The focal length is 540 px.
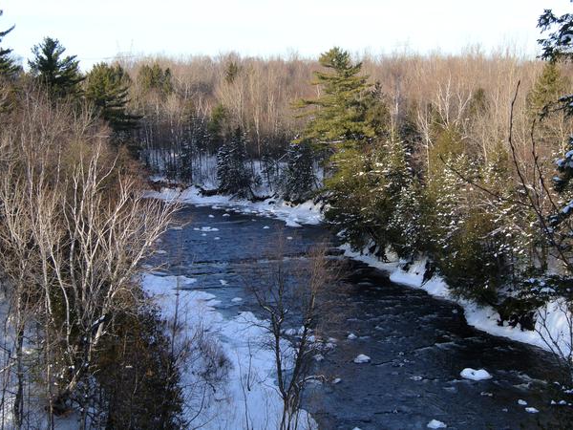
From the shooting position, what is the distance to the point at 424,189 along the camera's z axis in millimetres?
28512

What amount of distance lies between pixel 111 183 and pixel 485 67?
55209 mm

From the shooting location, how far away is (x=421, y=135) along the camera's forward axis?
37637mm

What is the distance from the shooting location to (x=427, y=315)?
22.3 m

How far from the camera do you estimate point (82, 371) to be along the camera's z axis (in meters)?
12.9

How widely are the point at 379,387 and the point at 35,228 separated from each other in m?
10.4

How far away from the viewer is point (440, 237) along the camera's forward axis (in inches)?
993

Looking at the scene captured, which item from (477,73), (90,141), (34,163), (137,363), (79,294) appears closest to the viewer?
(137,363)

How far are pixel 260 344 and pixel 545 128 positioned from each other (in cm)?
1884

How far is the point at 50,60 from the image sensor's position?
35.3m

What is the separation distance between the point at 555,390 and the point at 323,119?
3130cm

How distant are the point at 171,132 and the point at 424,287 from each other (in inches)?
1955

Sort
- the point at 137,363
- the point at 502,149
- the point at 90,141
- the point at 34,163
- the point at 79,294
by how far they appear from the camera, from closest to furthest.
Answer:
the point at 137,363
the point at 79,294
the point at 34,163
the point at 502,149
the point at 90,141

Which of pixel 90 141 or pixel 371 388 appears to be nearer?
pixel 371 388

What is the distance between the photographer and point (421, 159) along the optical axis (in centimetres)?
3472

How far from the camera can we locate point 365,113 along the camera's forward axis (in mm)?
37291

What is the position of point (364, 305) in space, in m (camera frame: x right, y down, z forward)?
(3.42, 3.96, 23.79)

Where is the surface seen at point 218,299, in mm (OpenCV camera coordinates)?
(-3006, 3726, 24045)

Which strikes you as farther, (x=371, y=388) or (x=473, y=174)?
(x=473, y=174)

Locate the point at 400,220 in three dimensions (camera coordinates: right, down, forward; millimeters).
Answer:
(6165, 282, 29210)

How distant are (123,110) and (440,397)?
44.5 metres

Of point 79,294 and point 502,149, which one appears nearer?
point 79,294

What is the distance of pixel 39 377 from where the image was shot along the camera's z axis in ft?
40.8
